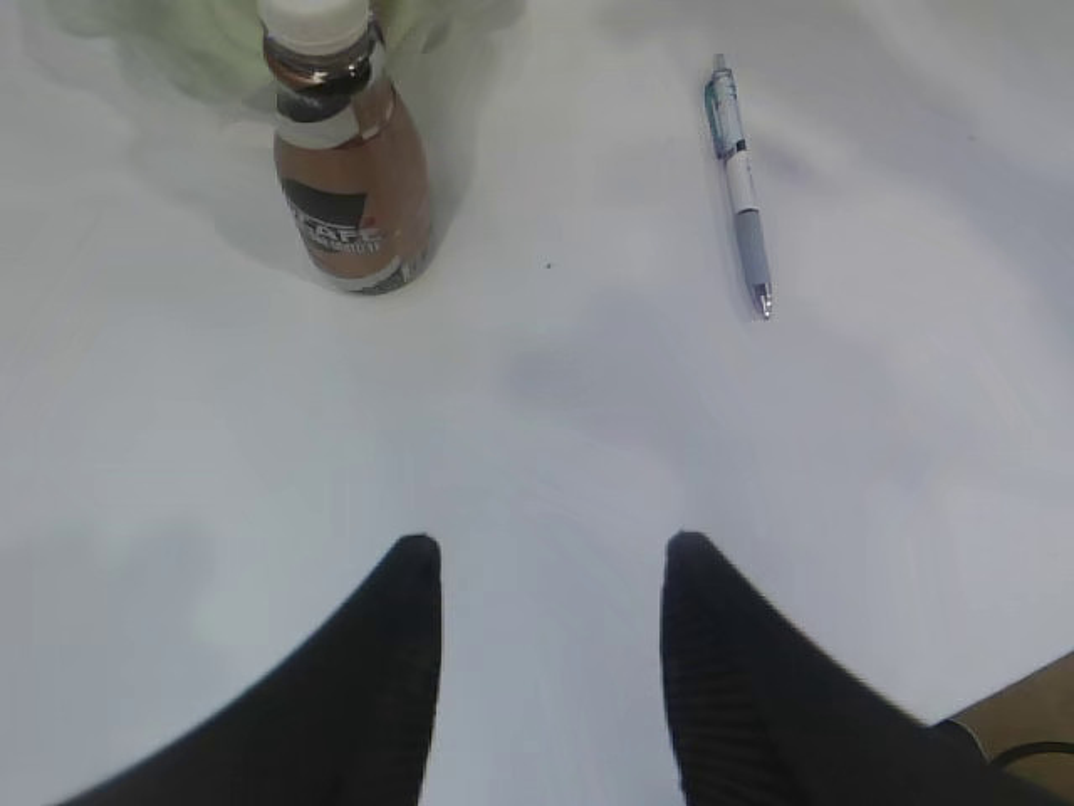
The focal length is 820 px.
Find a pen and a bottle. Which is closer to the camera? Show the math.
Pen: pixel (722, 93), depth ≈ 42.4 cm
Bottle: pixel (353, 172), depth ≈ 29.5 cm
Compare the depths: 29.5 < 42.4
Closer: bottle
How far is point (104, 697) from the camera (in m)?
0.320
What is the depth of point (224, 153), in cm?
40.1
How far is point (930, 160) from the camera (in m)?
0.432
